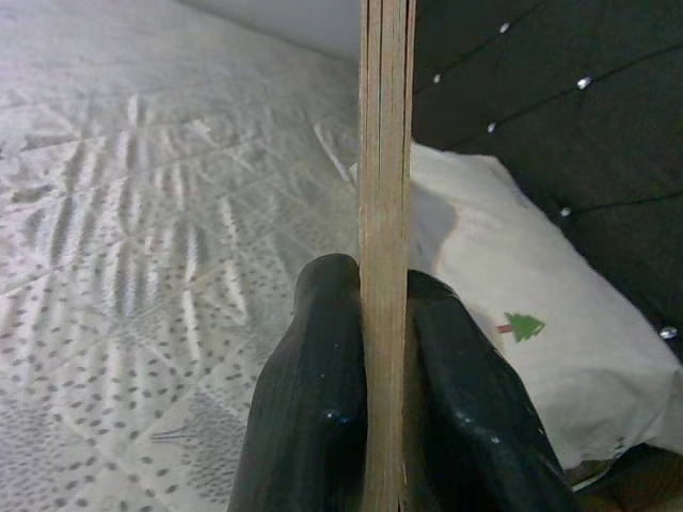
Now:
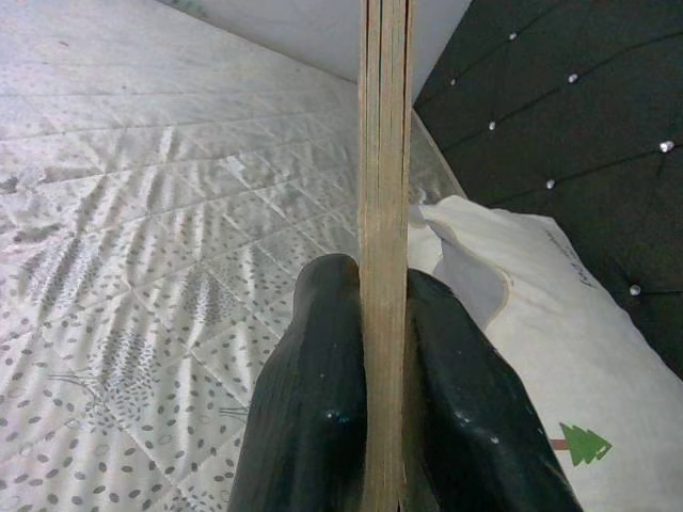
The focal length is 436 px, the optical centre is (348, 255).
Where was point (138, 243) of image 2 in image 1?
[125, 199]
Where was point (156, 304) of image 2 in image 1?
[152, 249]
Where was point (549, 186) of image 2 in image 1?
[490, 129]
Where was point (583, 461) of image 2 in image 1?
[523, 338]
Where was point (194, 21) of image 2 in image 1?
out of view
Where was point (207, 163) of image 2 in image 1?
[175, 127]
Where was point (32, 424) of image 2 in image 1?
[67, 345]
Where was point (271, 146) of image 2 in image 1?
[232, 109]
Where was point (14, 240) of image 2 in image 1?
[12, 200]
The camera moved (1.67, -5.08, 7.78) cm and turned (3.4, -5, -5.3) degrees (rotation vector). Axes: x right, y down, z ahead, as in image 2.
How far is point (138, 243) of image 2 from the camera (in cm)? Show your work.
Same point in image 1: (125, 199)
Lens distortion: small
Corrected for the turn = (125, 199) rotated by (-3.4, 5, 5.3) degrees = (177, 209)
Shift in x = 177 - 138 = 39 px
Pixels from centre = 177 - 348 = -171 px
Depth = (focal length × move right - pixels from centre × move ahead) / shift = (436 × 1.67 - (-171) × 7.78) / 39 = (728.12 - (-1330.38)) / 39 = 2058.5 / 39 = 52.8 cm
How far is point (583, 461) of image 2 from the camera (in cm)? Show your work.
Same point in image 1: (523, 338)
Lens distortion: small
Corrected for the turn = (523, 338) rotated by (-3.4, 5, 5.3) degrees = (562, 388)
Shift in y = 388 - 461 = -73 px
Pixels from centre = 388 - 255 = 133 px
Depth = (focal length × move down - pixels from centre × move ahead) / shift = (436 × (-5.08) - 133 × 7.78) / (-73) = (-2214.88 - 1034.74) / (-73) = -3249.62 / (-73) = 44.5 cm
